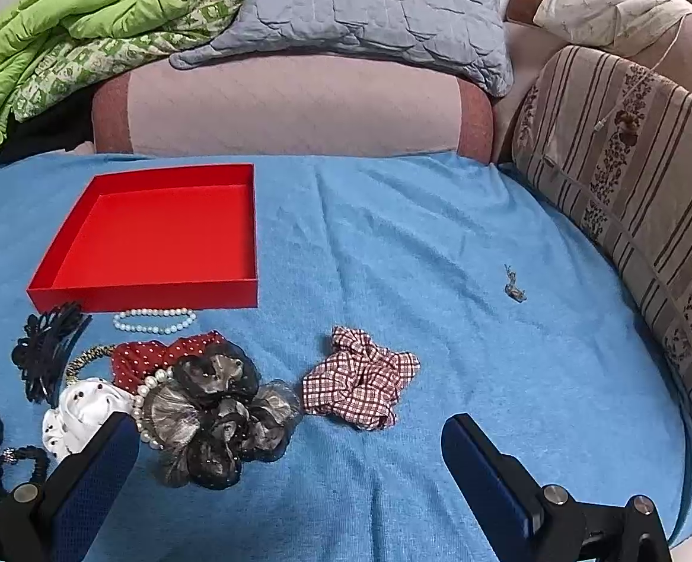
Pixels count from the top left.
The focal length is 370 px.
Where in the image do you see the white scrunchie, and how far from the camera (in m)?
(x=82, y=414), 0.16 m

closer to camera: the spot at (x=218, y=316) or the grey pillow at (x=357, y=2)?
spot at (x=218, y=316)

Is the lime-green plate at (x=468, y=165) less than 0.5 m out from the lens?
no lime-green plate visible

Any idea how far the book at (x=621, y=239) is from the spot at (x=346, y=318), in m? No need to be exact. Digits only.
not in frame

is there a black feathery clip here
yes

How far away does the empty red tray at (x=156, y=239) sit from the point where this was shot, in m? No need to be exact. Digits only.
0.38

